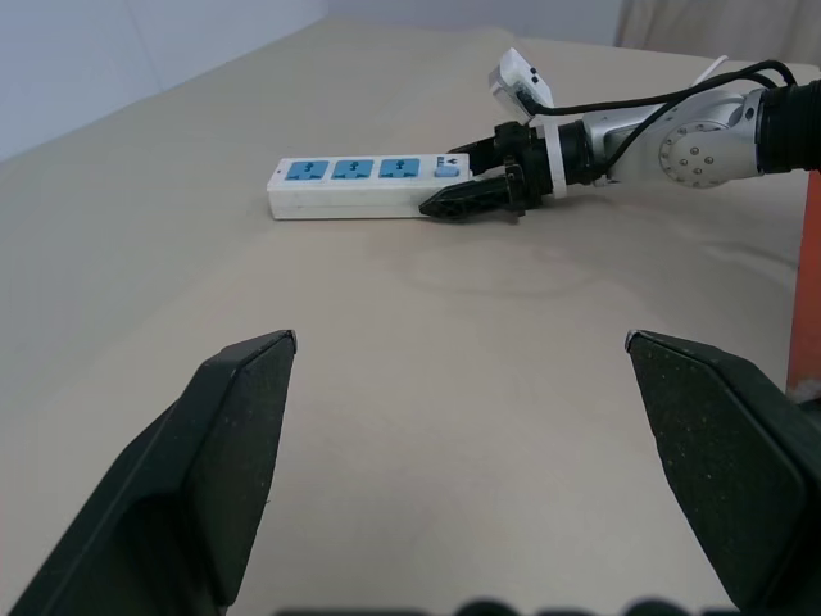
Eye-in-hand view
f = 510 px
Let me know the depth of the power strip. (Unit: inches)

Around 17.1 in.

Estimate the actual length of the power strip. (Unit: inches)

Roughly 6.2 in.

